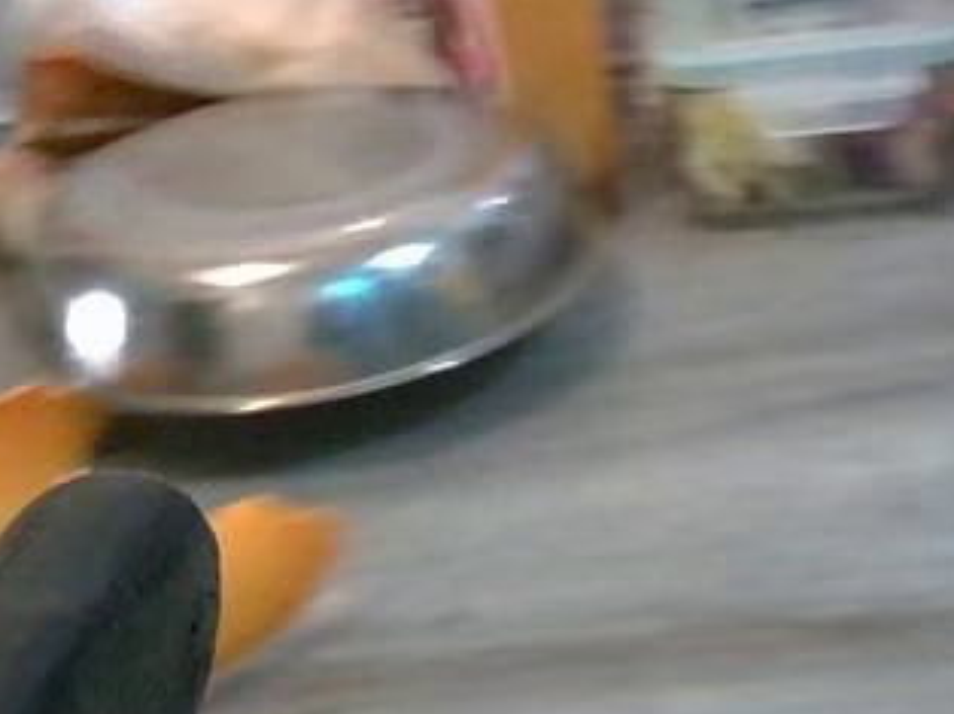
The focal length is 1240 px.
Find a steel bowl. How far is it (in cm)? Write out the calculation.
Pixel: (299, 247)
Edges: (33, 292), (570, 202)
Size in pixels = sqrt((570 - 33)^2 + (292 - 202)^2) = 544 px
True size: about 14.6 cm
Distance from the camera = focal length * true size / size in pixels = 1240 * 14.6 / 544 = 33.3 cm
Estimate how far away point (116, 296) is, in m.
0.311
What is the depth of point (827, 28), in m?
0.386
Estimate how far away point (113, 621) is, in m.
0.077
